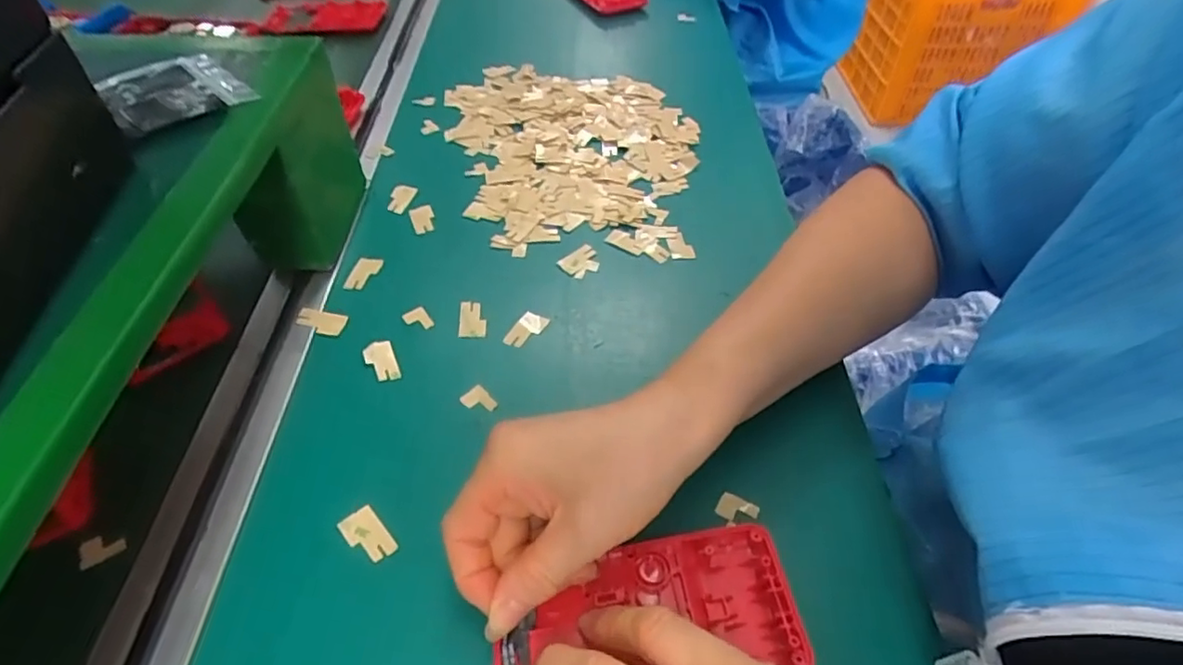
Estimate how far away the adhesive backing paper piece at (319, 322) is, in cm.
35.8
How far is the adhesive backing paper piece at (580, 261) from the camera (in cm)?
40.0
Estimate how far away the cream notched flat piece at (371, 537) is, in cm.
27.7
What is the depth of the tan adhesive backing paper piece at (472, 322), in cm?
36.4
